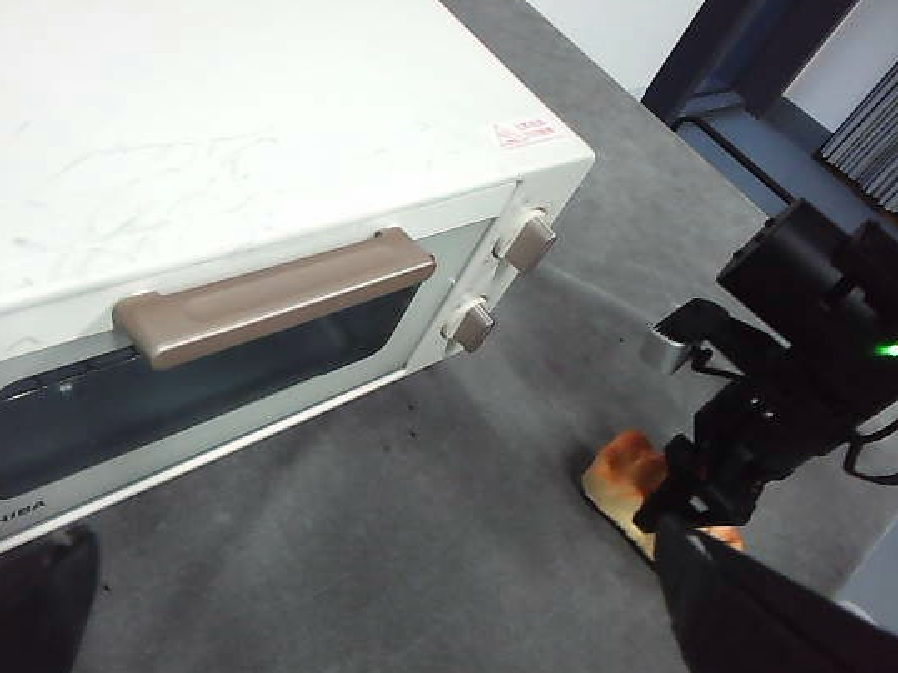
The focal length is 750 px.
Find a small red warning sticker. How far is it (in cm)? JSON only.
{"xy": [517, 134], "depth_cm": 39.4}
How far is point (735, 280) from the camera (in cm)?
40.4
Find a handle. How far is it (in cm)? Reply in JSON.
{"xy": [175, 327], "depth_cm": 25.8}
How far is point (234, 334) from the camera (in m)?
0.27
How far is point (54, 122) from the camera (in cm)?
28.0
